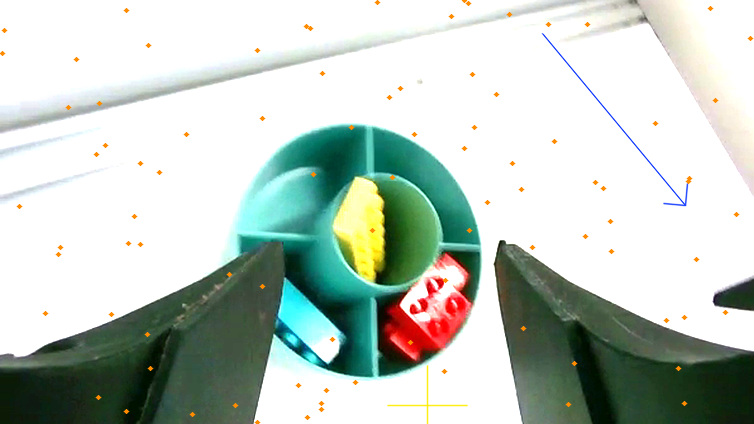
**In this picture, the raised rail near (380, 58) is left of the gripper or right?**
Left, as far as I can tell.

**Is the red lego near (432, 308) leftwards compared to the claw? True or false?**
false

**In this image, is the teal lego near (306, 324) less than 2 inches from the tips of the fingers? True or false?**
false

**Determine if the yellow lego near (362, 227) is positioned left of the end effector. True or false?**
true

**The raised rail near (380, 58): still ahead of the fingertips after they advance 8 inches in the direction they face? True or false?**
true

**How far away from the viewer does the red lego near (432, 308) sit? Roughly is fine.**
The red lego near (432, 308) sits about 11 inches away.

